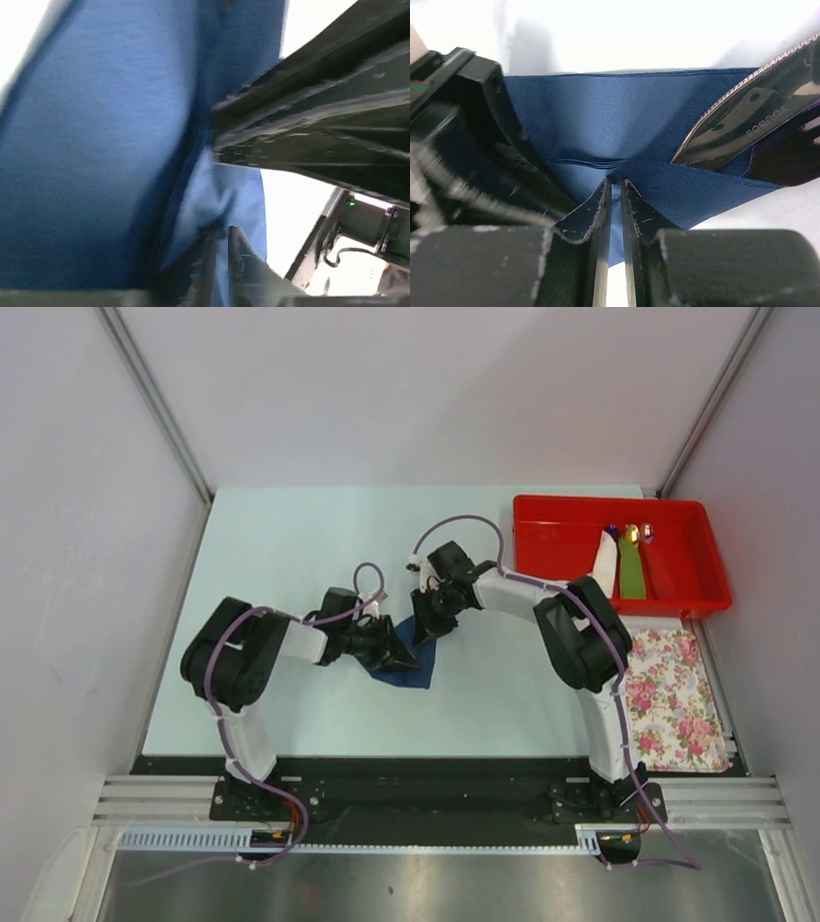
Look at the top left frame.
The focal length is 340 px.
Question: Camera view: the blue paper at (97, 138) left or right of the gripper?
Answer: left

